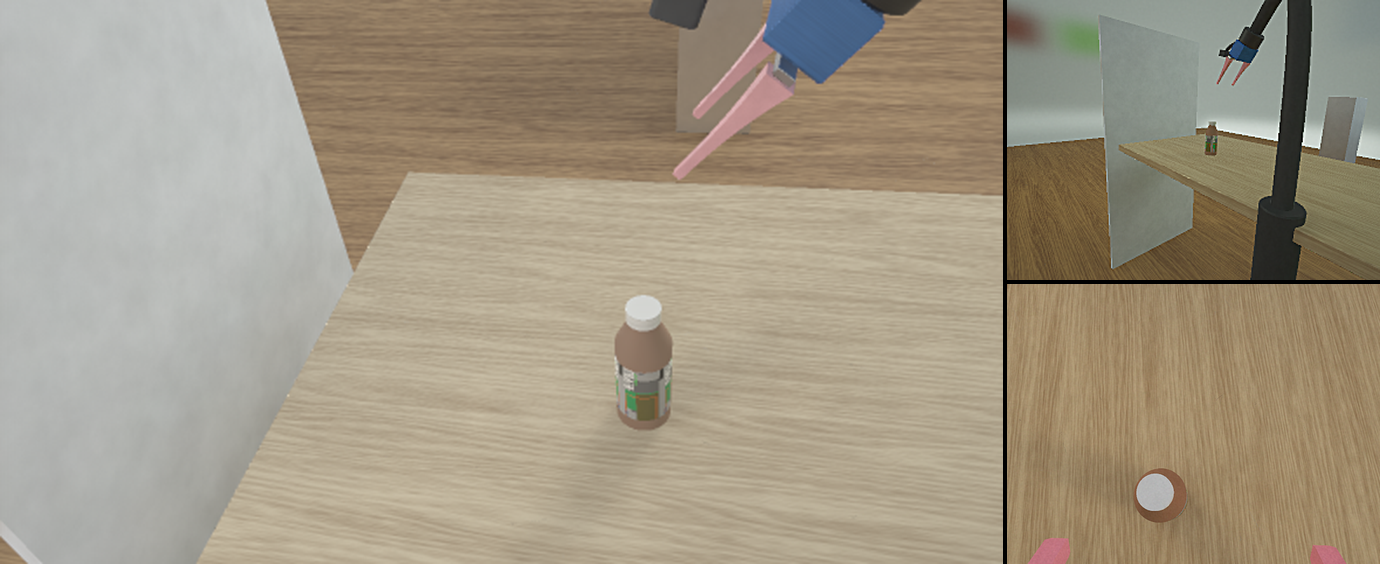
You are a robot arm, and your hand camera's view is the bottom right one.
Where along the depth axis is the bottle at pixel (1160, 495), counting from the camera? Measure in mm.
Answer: It's about 238 millimetres away.
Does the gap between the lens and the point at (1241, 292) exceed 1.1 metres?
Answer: No
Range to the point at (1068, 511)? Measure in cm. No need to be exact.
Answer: Its depth is about 37 centimetres.
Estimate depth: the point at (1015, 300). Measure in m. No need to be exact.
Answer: 0.46 metres.
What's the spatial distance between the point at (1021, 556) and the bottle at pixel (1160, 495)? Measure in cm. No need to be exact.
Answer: They're about 23 centimetres apart.
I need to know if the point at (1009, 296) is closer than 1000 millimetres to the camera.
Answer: Yes
